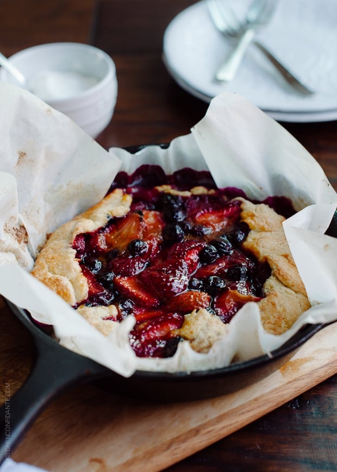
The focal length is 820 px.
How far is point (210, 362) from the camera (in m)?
0.50
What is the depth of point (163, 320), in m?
0.55
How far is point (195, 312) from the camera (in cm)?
55.1
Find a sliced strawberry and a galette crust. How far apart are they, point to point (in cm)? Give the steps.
Sliced strawberry: at (173, 269), depth: about 57.7 cm
Galette crust: at (199, 320), depth: about 54.3 cm
Offset in the image plane: about 3.6 cm
Depth offset = 57.7 - 54.3 = 3.4 cm
Distance = sqrt(offset in the image plane^2 + depth offset^2) = sqrt(3.6^2 + 3.4^2) = 5.0 cm
